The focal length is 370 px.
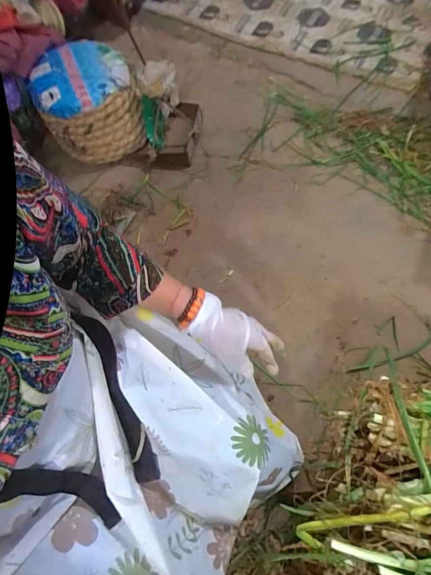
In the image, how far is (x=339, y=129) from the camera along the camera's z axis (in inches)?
52.23

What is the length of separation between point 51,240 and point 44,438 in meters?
0.206

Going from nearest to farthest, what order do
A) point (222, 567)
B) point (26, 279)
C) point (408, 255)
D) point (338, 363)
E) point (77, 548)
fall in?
point (26, 279) → point (77, 548) → point (222, 567) → point (338, 363) → point (408, 255)

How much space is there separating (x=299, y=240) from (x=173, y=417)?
763 millimetres

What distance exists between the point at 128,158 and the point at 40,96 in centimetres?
29.9

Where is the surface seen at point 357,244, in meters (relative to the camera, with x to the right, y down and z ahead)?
(0.413, -0.123, 1.086)

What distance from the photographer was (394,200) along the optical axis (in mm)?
1162

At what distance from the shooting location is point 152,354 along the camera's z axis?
19.20 inches

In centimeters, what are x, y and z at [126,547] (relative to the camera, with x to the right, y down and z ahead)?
(-10.7, 31.3, 44.9)

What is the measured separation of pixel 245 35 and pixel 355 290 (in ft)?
4.081

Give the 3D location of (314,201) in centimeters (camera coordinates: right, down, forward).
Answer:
(31.1, -26.8, 117.0)

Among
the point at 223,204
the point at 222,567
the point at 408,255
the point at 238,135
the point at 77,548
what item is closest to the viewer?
the point at 77,548

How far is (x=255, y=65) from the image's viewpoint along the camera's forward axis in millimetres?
1519

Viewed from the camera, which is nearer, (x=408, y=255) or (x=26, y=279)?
(x=26, y=279)

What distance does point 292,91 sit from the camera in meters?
1.487

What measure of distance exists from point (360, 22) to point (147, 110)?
114.0 centimetres

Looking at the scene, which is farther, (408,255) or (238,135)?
(238,135)

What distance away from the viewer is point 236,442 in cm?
45.8

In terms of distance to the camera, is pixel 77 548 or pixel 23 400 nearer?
pixel 23 400

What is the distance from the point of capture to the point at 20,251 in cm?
24.3

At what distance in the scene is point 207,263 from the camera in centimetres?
109.9

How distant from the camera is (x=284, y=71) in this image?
150.5cm

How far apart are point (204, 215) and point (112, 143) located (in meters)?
0.388
